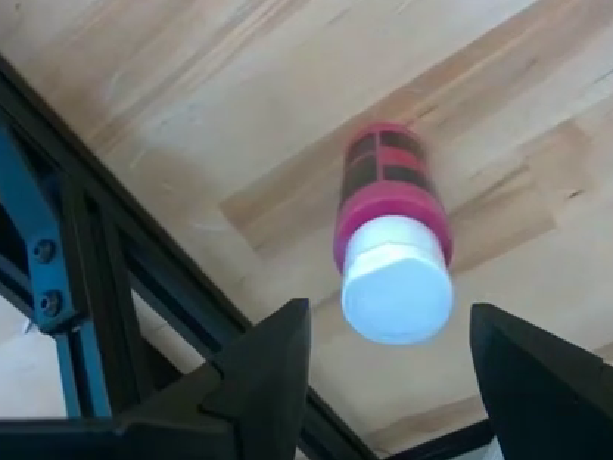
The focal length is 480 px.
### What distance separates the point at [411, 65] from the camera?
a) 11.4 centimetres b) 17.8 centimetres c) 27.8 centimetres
b

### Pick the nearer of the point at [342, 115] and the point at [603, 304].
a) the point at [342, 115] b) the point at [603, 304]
a

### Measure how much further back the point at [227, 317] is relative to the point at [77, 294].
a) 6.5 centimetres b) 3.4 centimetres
a

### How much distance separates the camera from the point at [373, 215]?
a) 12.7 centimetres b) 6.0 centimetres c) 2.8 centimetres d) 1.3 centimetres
a

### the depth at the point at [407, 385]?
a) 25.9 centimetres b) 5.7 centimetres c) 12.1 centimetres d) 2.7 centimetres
a

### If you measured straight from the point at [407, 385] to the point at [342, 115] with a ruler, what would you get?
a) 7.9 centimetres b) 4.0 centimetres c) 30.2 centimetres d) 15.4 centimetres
d

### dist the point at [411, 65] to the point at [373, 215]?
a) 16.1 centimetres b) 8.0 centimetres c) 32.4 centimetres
b

